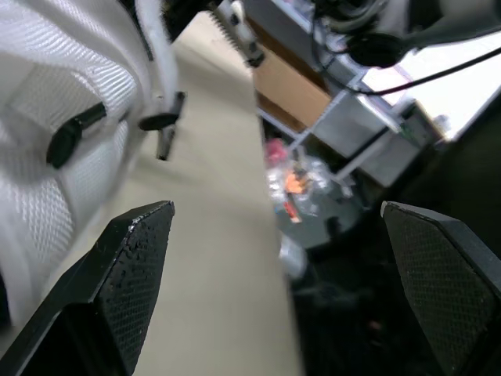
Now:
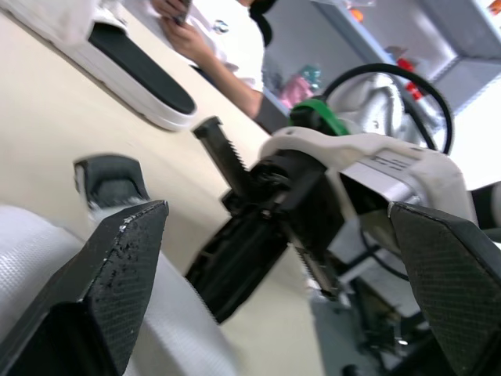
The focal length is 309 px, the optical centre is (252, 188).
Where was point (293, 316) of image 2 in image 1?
[243, 126]
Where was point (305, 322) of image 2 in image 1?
[257, 133]
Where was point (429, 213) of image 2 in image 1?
on the gripper
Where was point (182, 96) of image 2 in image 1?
out of view
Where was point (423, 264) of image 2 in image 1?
on the gripper
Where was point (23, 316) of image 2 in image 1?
on the gripper
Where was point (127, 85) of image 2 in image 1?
out of view
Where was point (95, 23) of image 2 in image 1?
out of view
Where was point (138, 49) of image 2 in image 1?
out of view
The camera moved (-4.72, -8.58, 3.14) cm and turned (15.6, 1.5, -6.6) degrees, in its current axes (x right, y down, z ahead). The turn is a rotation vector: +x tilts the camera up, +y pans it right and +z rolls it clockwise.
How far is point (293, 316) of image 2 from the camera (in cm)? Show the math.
Same point in image 1: (243, 126)
Lens distortion: small
Without the rotation = (243, 126) rotated by (-15.6, -1.5, 6.6) degrees = (237, 210)
Disparity in y = 210 - 316 = -106 px
Pixels from centre = 210 - 188 = 22 px
Depth = (focal length * move down - pixels from centre * move ahead) / disparity = (309 * (-8.58) - 22 * 3.14) / (-106) = (-2651.22 - 69.08) / (-106) = -2720.3 / (-106) = 25.7 cm
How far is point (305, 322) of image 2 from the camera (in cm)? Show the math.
Same point in image 1: (257, 133)
Lens distortion: small
Without the rotation = (257, 133) rotated by (-15.6, -1.5, 6.6) degrees = (250, 218)
Disparity in y = 218 - 322 = -104 px
Pixels from centre = 218 - 188 = 30 px
Depth = (focal length * move down - pixels from centre * move ahead) / disparity = (309 * (-8.58) - 30 * 3.14) / (-104) = (-2651.22 - 94.2) / (-104) = -2745.42 / (-104) = 26.4 cm
